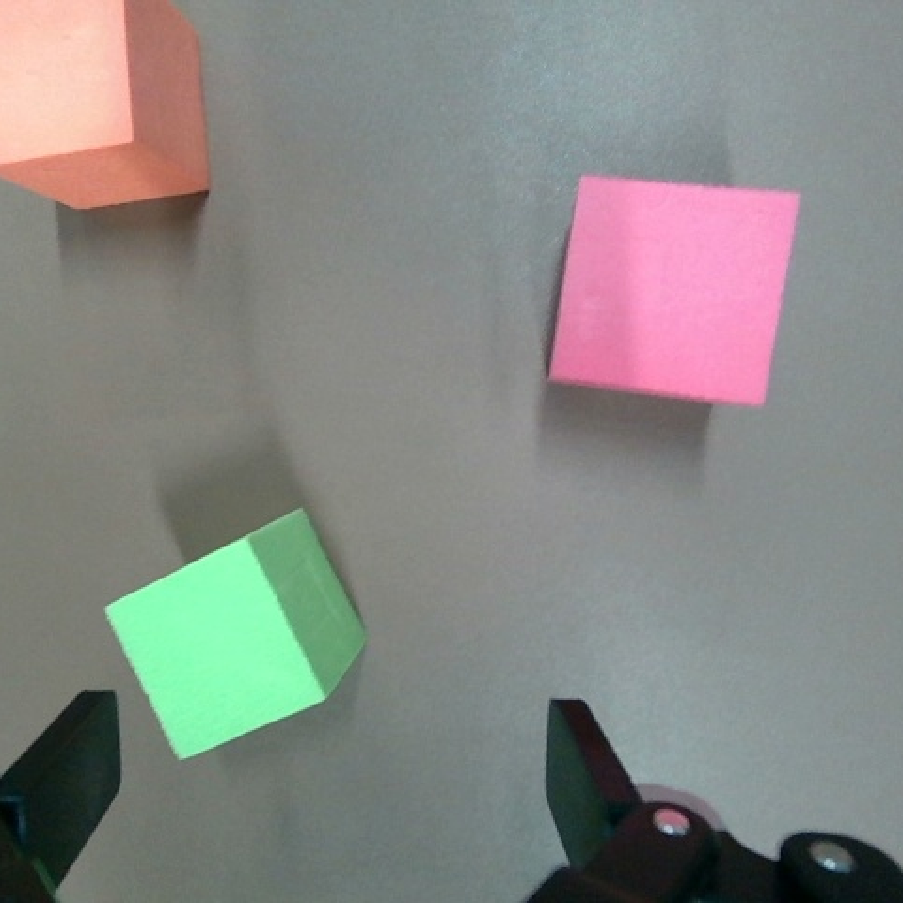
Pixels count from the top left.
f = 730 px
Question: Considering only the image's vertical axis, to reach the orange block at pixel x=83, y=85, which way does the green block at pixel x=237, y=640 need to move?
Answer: Up

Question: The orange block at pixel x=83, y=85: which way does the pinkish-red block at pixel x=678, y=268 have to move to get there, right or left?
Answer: Left

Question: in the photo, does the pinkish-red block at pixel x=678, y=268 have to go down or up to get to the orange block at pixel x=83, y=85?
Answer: Up

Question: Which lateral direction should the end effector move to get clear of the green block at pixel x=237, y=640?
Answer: Right

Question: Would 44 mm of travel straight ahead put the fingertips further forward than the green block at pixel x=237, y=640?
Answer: No

